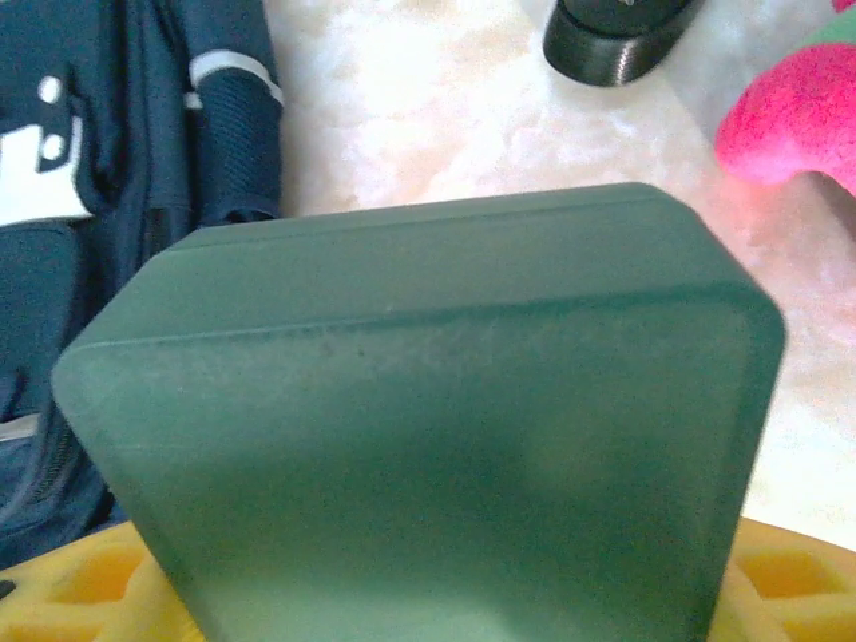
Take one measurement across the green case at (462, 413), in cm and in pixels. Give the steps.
True size: about 6.8 cm
Endpoints: (66, 413), (765, 413)
Apparent size = 765 - 66 = 699 px
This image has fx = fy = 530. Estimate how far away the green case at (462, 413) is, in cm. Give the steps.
Depth = focal length * true size / apparent size = 530 * 6.8 / 699 = 5.2 cm
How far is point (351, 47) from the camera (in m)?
0.31
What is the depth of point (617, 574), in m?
0.06
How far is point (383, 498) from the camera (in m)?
0.06
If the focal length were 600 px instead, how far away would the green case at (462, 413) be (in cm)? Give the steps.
Depth = focal length * true size / apparent size = 600 * 6.8 / 699 = 5.8 cm
